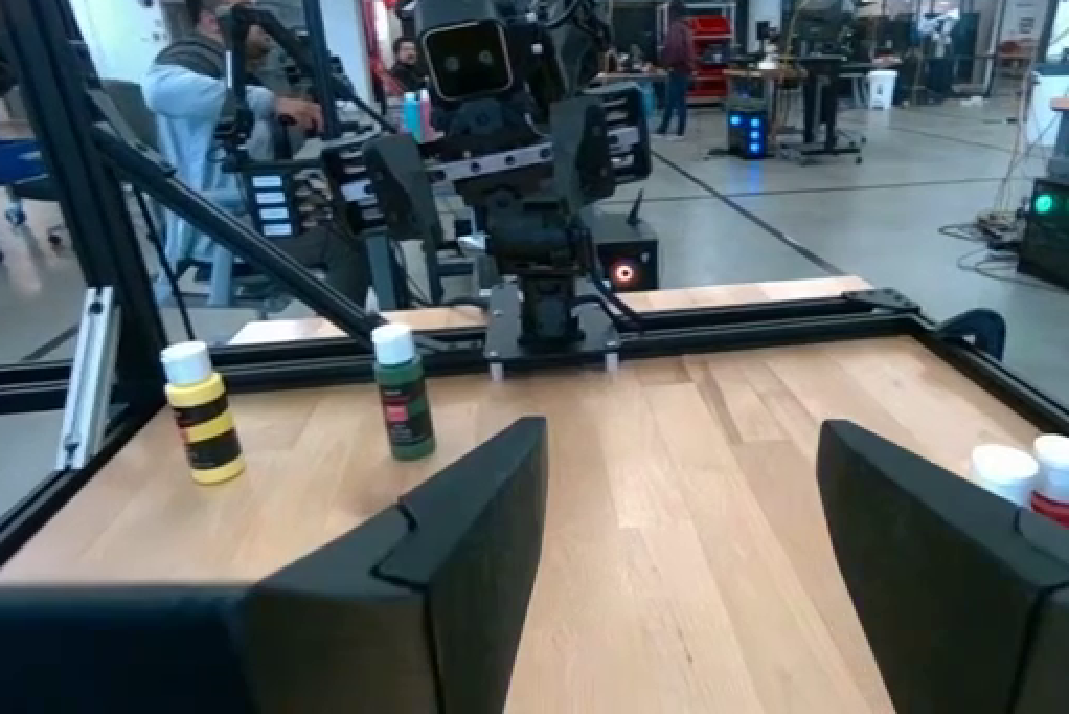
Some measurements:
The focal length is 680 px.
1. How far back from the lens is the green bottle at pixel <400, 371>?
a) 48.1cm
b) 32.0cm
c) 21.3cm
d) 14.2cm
a) 48.1cm
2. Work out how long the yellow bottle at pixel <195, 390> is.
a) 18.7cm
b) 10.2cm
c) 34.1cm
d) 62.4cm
b) 10.2cm
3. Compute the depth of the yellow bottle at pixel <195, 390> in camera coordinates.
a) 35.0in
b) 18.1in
b) 18.1in
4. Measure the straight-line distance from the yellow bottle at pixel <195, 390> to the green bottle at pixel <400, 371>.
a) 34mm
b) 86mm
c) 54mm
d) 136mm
d) 136mm
